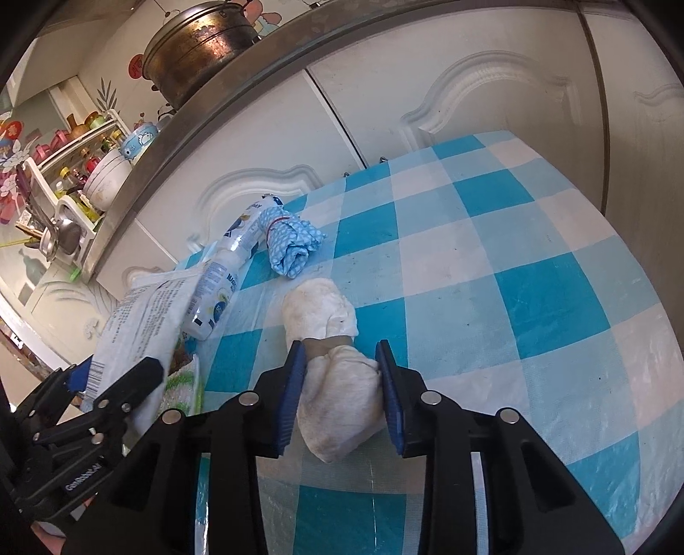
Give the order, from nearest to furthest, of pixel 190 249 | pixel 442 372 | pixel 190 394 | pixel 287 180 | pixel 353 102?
pixel 442 372
pixel 190 394
pixel 353 102
pixel 287 180
pixel 190 249

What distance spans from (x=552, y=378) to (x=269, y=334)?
186 millimetres

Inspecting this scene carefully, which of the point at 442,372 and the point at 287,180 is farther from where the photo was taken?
the point at 287,180

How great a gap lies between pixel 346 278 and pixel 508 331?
11.8 cm

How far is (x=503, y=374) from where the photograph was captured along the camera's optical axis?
0.099m

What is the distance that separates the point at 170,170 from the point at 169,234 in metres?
0.142

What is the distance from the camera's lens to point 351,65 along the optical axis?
221 millimetres

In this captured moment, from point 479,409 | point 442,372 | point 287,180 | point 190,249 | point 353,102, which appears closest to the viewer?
point 479,409

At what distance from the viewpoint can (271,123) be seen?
27.6 centimetres

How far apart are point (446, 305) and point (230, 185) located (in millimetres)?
341

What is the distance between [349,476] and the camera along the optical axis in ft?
0.332

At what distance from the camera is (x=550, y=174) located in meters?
0.155

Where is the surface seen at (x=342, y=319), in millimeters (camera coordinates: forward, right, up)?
(134, -1, -19)

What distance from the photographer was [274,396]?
7.9 centimetres

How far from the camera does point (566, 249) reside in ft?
0.379

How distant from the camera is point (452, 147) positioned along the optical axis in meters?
0.251

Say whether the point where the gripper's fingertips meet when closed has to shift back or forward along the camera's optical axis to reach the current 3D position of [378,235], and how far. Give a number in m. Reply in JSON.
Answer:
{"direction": "forward", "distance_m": 0.081}

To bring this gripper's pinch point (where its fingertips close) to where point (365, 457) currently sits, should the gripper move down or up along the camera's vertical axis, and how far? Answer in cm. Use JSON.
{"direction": "down", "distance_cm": 4.6}

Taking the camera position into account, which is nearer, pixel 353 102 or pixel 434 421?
pixel 434 421

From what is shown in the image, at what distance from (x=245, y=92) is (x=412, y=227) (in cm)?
25.2

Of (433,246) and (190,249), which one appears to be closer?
(433,246)

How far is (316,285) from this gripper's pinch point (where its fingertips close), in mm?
43

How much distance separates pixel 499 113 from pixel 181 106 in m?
0.578

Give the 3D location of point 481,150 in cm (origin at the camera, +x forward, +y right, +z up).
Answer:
(22.1, 14.2, 13.7)

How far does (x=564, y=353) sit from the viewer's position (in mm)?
87

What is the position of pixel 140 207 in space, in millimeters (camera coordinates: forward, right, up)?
(361, -372, 138)

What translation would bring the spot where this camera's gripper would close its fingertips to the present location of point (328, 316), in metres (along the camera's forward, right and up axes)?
(0.004, -0.009, 0.020)
